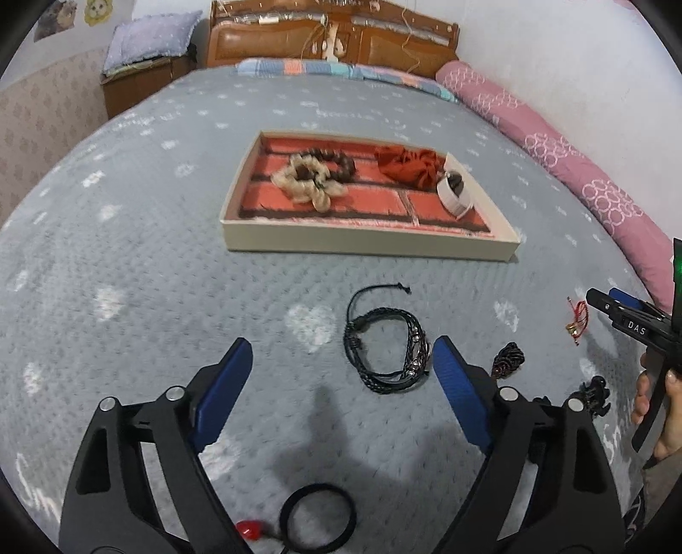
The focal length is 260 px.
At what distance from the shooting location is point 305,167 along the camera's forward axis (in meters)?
0.306

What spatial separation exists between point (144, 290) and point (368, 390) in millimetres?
203

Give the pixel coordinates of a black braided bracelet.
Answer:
(386, 348)

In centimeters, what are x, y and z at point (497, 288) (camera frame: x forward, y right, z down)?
(25.6, 17.4, 1.9)

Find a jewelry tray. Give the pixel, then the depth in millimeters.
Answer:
(367, 245), 244 millimeters

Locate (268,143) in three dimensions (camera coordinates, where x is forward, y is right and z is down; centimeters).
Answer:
(37.3, -11.5, -20.3)

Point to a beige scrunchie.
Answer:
[304, 182]

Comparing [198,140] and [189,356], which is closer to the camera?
[189,356]

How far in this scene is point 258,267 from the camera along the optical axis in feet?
0.743

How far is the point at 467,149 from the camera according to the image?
574mm

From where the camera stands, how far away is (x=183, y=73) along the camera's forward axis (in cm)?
109.5

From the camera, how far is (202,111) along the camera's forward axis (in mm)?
528

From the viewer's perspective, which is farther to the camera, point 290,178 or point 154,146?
point 154,146

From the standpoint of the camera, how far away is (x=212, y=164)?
0.333 m

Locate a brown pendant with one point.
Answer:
[508, 359]

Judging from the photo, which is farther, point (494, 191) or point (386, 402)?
point (494, 191)

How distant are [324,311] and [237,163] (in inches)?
10.60

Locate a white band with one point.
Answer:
[455, 197]

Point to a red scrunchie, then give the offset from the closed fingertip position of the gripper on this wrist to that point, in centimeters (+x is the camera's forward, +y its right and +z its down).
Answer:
(407,165), offset (21.4, 9.4, -18.5)

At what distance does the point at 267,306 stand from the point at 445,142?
0.607 metres

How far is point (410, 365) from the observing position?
0.584 ft

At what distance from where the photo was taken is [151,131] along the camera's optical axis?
418mm

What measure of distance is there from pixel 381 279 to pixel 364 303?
0.033 m
